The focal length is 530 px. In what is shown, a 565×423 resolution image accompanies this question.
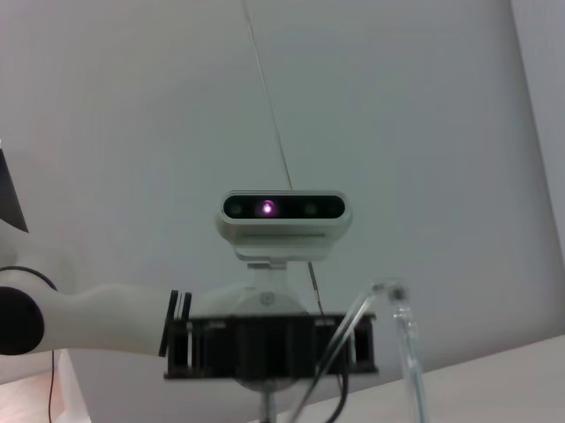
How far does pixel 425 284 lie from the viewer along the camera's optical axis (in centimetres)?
81.1

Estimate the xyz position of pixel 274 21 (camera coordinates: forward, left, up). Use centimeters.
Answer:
(75.6, 2.0, 27.0)

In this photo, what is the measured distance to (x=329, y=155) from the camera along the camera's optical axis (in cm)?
78.3

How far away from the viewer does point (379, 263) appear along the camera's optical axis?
0.805 m

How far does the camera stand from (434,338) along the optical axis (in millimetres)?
819

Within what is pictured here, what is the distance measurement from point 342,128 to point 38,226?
0.460 m

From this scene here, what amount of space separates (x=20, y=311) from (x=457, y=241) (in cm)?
60.6

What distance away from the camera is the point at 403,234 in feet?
2.629

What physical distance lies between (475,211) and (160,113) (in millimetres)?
483

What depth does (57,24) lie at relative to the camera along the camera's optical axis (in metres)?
0.748

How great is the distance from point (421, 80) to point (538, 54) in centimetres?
15.5

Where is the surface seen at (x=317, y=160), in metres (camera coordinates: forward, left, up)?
(0.783, -0.042, 0.076)

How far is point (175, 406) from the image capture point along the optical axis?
0.798 m

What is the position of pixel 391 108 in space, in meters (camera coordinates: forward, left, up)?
(0.777, -0.149, 0.151)

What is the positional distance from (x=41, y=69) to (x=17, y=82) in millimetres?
39

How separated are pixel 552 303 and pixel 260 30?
591 millimetres

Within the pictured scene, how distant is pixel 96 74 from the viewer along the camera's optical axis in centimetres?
75.9

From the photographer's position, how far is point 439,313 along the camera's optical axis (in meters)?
0.816
